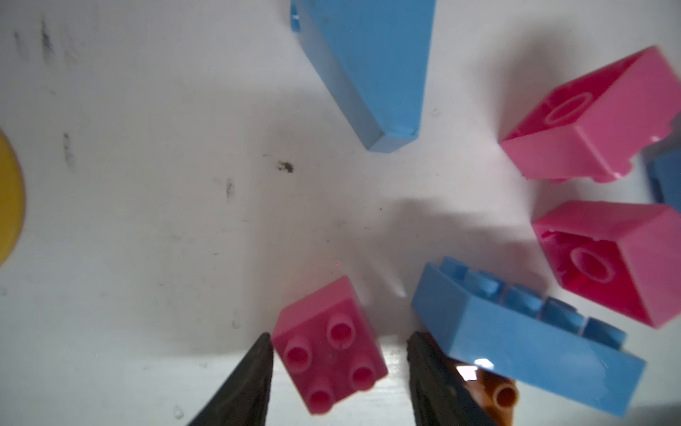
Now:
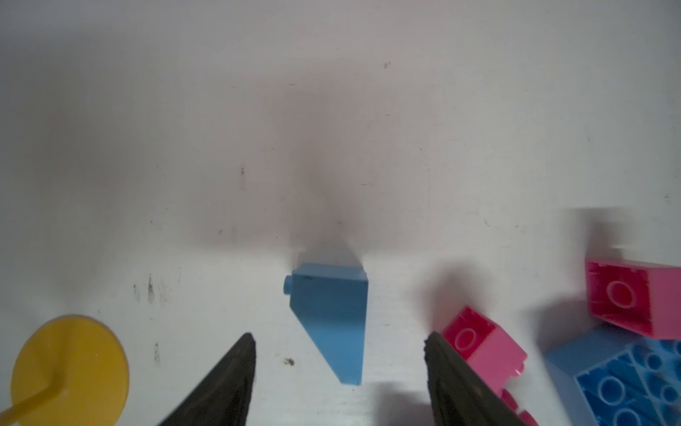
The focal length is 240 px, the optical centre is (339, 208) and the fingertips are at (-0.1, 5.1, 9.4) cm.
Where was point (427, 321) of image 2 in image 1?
[495, 113]
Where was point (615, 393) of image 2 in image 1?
out of view
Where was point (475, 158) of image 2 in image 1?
out of view
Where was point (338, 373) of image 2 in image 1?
[380, 117]
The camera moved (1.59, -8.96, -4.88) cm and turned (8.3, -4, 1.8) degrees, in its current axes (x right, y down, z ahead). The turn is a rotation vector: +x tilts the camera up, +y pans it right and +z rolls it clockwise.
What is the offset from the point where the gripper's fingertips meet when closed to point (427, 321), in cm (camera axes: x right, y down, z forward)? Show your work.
Match in image 1: (495, 113)
Lens distortion: small
Without the rotation = (495, 113) rotated by (-8.3, 4, -1.8) degrees = (509, 143)
Parallax in y = 143 - 321 = -178 px
Pixels from centre = 143 - 208 = -65 px
Depth = (focal length · move down - pixels from centre · move ahead) / parallax = (240 · (-8.96) - (-65) · (-4.88)) / (-178) = (-2150.4 - 317.2) / (-178) = -2467.6 / (-178) = 13.9 cm
Right of the camera ≈ 5.1 cm
Down from the camera ≈ 6.2 cm
From the fingertips = (right, down, depth) - fingertips = (5.1, 6.2, 13.9) - (-0.1, 5.1, 9.4) = (5.2, 1.1, 4.5) cm
Between the fingers? no
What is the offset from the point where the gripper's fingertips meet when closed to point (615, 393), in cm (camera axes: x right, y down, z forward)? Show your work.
Match in image 1: out of view, so can't triangulate
Estimated depth ≈ 12.2 cm
Right of the camera ≈ 14.1 cm
Down from the camera ≈ 8.9 cm
From the fingertips = (right, down, depth) - fingertips = (14.1, 8.9, 12.2) - (-0.1, 5.1, 9.4) = (14.2, 3.8, 2.8) cm
Between the fingers? no
